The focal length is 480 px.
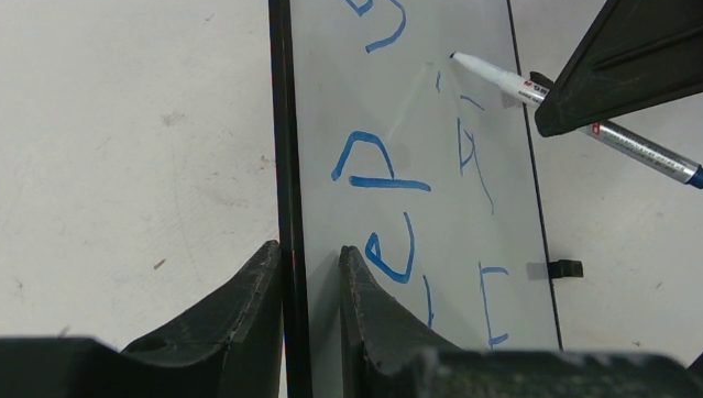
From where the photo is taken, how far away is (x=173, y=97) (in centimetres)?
42.3

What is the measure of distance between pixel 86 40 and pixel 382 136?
0.385m

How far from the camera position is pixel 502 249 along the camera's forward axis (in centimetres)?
28.4

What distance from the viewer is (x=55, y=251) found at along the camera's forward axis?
0.397 metres

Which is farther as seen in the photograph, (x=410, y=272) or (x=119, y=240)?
(x=119, y=240)

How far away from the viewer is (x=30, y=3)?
1.448 feet

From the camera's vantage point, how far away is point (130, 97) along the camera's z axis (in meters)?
0.423

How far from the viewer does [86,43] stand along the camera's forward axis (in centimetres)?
43.3

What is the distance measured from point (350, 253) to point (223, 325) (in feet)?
0.185

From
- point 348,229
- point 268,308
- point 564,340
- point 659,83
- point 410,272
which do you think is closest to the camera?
point 268,308

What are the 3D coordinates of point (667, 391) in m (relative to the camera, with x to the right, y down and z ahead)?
(0.022, 0.013, 0.034)

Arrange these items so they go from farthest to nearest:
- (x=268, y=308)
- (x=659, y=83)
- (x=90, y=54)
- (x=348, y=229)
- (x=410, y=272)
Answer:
(x=90, y=54) > (x=659, y=83) > (x=410, y=272) > (x=348, y=229) > (x=268, y=308)

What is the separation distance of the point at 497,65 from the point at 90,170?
351mm

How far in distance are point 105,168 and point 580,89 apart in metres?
0.375

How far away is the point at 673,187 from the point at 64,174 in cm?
52.3

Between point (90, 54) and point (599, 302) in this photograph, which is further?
point (90, 54)

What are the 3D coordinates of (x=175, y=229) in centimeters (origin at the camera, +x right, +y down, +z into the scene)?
(-15.1, 2.6, 40.1)

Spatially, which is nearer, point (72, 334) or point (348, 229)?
point (348, 229)

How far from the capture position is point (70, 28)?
0.436 metres

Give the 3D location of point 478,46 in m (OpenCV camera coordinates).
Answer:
(0.083, -0.100, 0.316)

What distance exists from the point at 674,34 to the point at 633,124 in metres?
0.243

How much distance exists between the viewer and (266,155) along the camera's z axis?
0.412 meters

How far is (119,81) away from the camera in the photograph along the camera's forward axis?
16.76 inches
